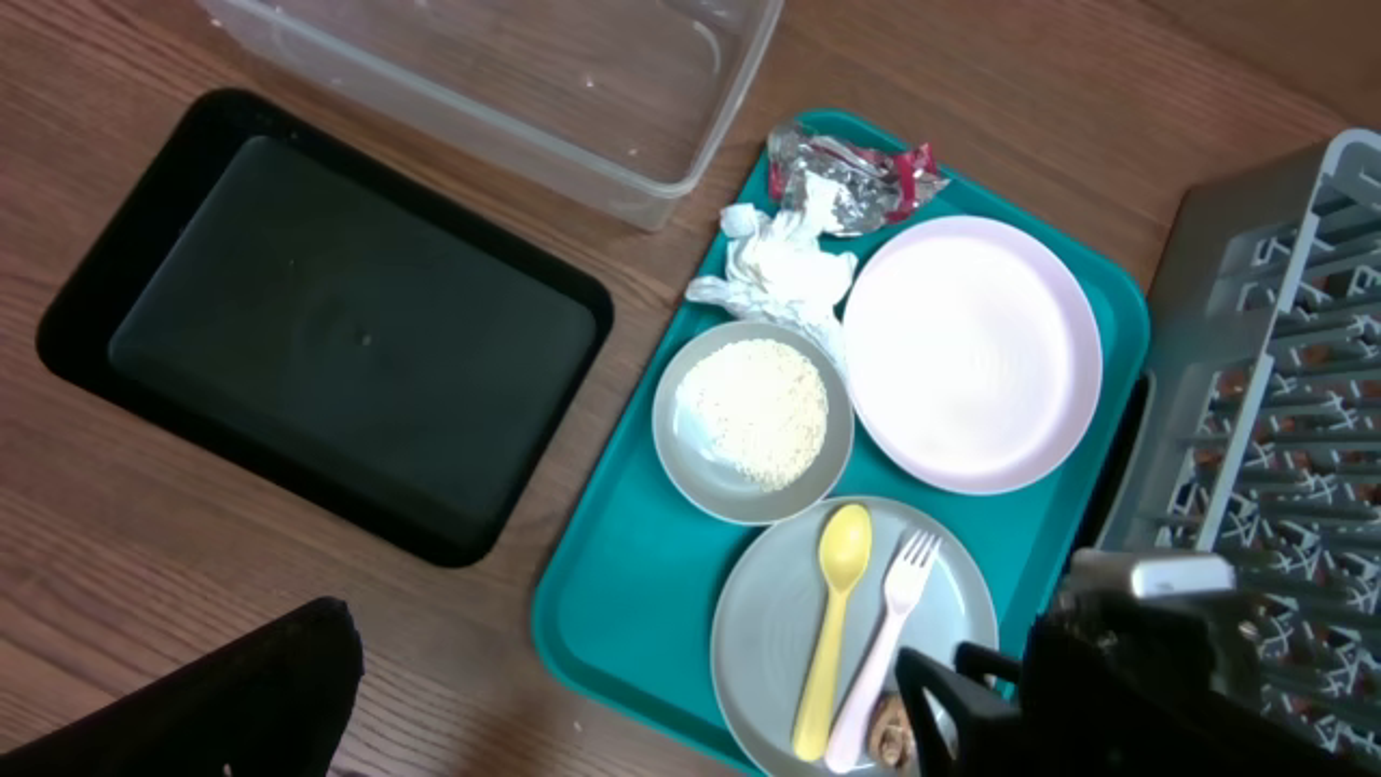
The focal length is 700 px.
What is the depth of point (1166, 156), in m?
0.529
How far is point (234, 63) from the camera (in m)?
0.438
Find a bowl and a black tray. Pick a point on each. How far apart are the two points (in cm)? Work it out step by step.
Bowl: at (721, 493), depth ~ 43.6 cm
Black tray: at (298, 311), depth ~ 42.6 cm
Difference in the image plane ~ 28.2 cm
Depth difference = 43.6 - 42.6 = 1.0 cm
Distance = sqrt(difference in the image plane**2 + depth difference**2) = sqrt(28.2**2 + 1.0**2) = 28.2 cm
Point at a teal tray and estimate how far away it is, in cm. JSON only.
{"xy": [644, 557], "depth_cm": 44.0}
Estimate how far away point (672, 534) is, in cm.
44.3
